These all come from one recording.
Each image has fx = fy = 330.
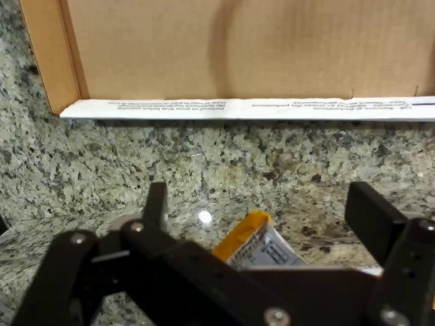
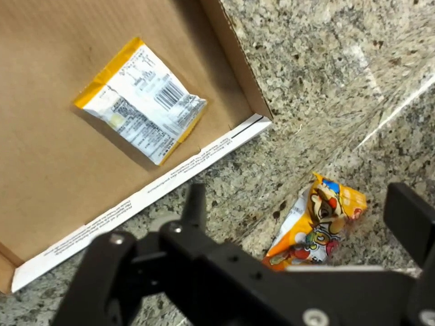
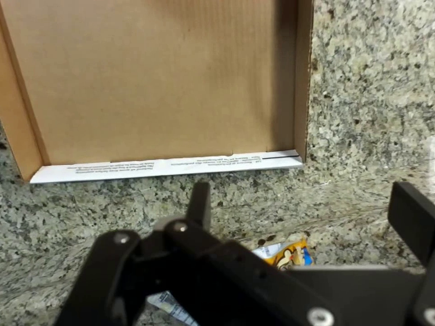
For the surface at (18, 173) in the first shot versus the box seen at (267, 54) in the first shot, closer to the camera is the box seen at (267, 54) in the first shot.
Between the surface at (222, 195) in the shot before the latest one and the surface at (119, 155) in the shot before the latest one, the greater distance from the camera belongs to the surface at (222, 195) in the shot before the latest one.
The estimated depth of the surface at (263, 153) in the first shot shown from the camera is 30.2 cm.
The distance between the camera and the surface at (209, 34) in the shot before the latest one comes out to 35.8 cm.
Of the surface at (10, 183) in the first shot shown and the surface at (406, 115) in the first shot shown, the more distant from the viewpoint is the surface at (10, 183) in the first shot shown.
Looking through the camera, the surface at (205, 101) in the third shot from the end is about 27.8 cm away.
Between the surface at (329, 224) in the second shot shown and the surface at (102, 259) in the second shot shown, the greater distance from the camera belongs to the surface at (329, 224) in the second shot shown.
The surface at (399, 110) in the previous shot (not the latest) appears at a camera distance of 33.4 cm.
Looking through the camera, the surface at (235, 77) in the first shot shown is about 27.3 cm away.
